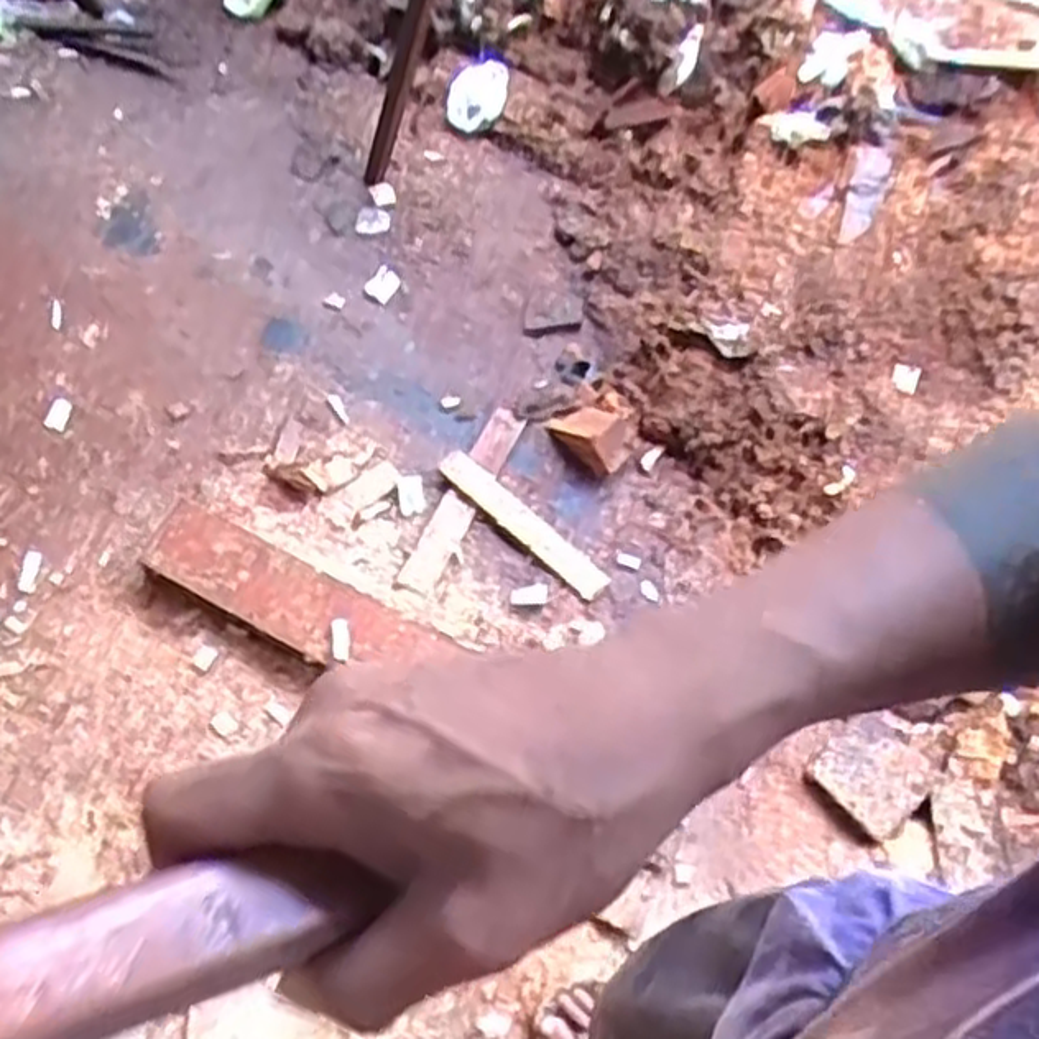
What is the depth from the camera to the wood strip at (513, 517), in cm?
151.4
